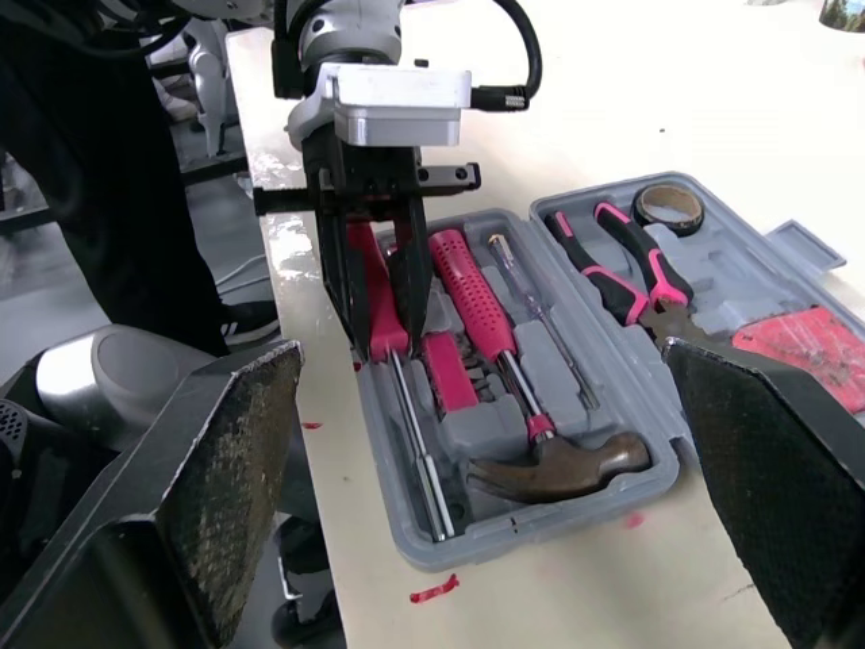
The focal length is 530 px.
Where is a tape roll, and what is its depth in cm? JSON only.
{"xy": [666, 204], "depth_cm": 33.9}
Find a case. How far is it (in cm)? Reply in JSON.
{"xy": [475, 436], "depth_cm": 23.1}
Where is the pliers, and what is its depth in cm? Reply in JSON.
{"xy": [657, 275], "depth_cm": 28.6}
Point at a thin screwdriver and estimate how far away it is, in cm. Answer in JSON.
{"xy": [541, 318], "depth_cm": 28.1}
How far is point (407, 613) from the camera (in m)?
0.196
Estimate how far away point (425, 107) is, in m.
0.185
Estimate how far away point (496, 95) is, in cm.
20.7
